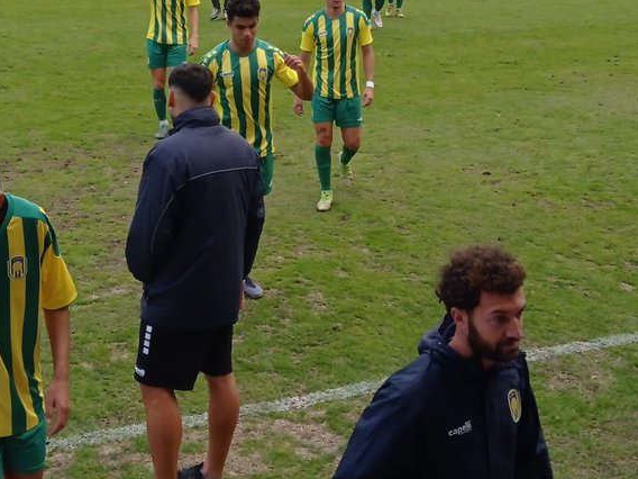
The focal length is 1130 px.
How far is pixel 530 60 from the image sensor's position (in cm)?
1480

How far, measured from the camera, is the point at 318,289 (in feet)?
24.7

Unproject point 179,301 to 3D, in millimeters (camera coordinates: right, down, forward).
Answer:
(-595, 263, 4816)

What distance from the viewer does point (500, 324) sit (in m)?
3.09

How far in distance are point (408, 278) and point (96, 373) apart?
2.37 meters

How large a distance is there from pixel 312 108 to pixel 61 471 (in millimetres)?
4528

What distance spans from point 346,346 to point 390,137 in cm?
488

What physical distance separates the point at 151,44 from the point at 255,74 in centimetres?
378

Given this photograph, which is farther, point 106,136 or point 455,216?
point 106,136

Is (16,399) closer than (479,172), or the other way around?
(16,399)

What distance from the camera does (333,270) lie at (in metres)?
7.88

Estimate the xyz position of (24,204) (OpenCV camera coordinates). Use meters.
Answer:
(-1.06, -0.13, 4.01)

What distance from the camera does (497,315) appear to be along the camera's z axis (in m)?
3.09

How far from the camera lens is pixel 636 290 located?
24.9ft

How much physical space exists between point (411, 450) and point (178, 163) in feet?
6.56

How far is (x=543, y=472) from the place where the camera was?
3.49 meters

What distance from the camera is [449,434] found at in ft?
10.3

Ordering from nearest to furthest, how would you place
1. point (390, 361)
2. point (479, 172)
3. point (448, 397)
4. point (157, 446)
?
point (448, 397), point (157, 446), point (390, 361), point (479, 172)

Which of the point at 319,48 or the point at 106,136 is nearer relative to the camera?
the point at 319,48

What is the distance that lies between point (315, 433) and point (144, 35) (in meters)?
11.5

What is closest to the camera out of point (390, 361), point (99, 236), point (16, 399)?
point (16, 399)

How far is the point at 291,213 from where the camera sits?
358 inches

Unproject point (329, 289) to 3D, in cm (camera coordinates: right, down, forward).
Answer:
(7, 33, 754)
